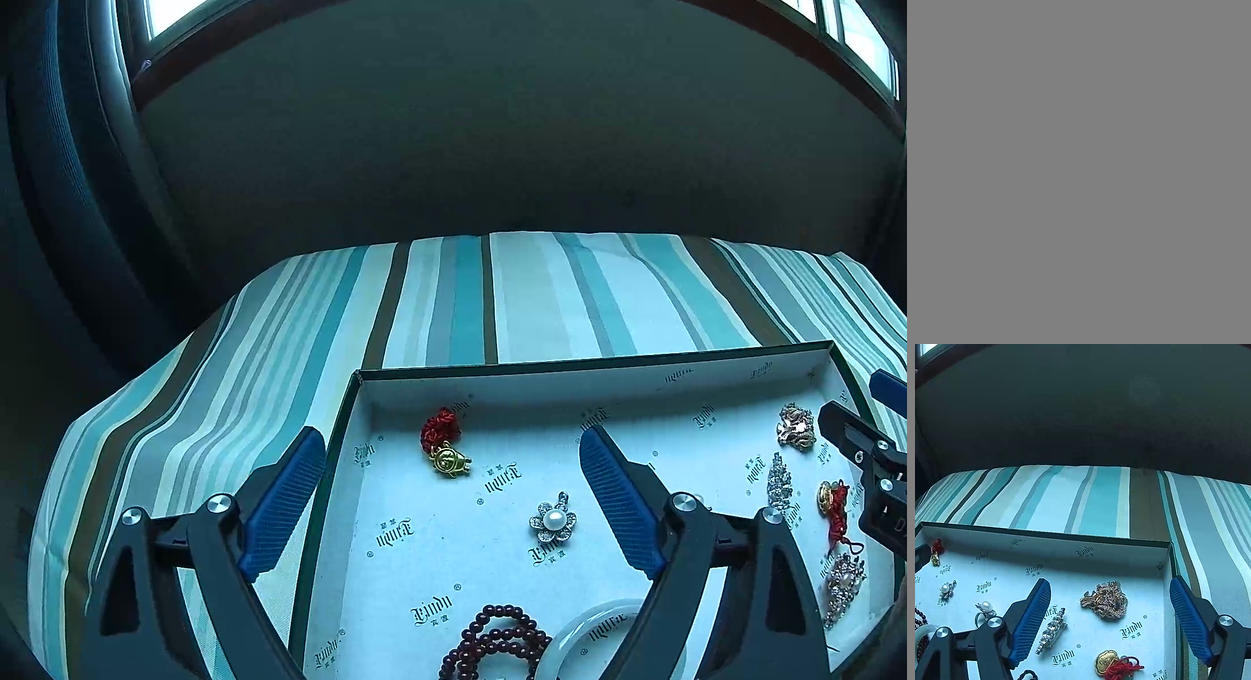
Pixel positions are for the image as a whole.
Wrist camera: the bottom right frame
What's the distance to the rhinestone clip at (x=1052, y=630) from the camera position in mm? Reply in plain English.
About 136 mm.
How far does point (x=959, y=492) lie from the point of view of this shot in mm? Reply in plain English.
Point (x=959, y=492) sits about 375 mm away.
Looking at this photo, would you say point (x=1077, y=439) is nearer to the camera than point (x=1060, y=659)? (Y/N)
N.
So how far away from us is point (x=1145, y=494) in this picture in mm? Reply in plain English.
Close to 296 mm.
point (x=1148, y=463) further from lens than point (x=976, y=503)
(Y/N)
Y.
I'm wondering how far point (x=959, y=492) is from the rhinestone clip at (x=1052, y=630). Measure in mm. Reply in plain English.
They're about 367 mm apart.
